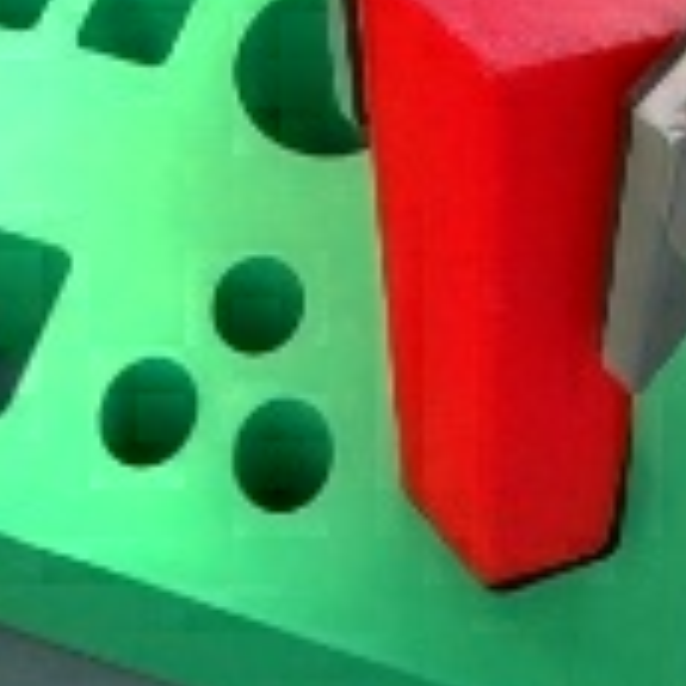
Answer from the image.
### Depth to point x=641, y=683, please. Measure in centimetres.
approx. 17.9cm

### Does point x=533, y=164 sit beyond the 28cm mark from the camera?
nope

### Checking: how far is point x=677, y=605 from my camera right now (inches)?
approx. 7.3in

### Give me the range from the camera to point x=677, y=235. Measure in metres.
approx. 0.115m

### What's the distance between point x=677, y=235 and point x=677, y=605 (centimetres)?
approx. 9.2cm

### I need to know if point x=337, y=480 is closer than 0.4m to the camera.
yep

